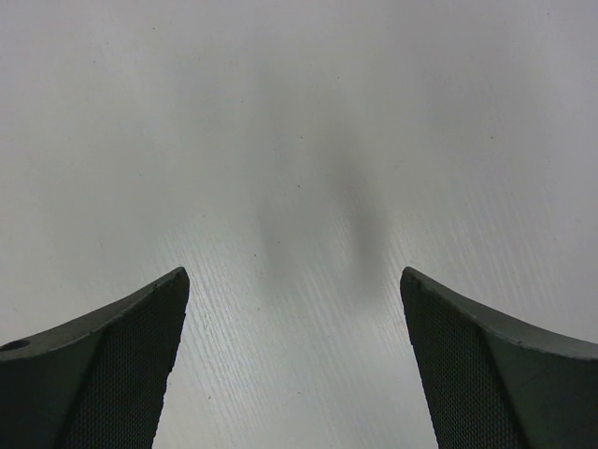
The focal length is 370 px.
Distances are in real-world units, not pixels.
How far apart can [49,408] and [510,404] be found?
0.289ft

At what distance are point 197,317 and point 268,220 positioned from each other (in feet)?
0.240

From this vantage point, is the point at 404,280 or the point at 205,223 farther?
the point at 205,223

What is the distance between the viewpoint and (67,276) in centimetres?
22.4

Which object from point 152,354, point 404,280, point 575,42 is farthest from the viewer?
point 575,42

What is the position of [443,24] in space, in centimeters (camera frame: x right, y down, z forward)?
(8.4, -11.5, 20.7)

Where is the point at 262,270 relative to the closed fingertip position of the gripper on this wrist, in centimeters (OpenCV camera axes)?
(-1.9, 0.6, 6.8)

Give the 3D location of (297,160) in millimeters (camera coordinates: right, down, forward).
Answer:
(0, -38, 214)

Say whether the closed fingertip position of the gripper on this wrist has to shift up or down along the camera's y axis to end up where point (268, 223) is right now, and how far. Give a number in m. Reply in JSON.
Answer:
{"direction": "up", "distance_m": 0.022}

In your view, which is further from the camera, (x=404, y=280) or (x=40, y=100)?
(x=40, y=100)

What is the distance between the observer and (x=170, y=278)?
0.132 meters

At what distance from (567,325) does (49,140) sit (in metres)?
0.328

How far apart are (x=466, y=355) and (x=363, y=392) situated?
0.143 metres

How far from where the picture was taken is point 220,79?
0.215m

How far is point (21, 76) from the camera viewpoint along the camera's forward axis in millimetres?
222

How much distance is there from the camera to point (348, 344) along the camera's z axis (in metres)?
0.216

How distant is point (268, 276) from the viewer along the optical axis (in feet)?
0.712

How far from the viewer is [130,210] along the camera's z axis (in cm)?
22.0

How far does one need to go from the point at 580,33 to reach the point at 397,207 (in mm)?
140

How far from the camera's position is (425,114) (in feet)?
0.686

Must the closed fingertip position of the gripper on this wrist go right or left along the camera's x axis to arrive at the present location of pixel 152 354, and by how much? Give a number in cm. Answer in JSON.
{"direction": "left", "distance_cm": 4.2}

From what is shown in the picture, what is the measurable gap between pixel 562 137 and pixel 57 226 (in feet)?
0.997

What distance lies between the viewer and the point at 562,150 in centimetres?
20.6

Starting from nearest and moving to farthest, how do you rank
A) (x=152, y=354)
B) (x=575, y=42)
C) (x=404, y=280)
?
(x=152, y=354), (x=404, y=280), (x=575, y=42)

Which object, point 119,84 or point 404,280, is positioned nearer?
point 404,280

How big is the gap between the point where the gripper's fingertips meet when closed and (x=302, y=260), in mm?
67

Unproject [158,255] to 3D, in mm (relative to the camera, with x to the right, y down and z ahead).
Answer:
(-84, 18, 220)
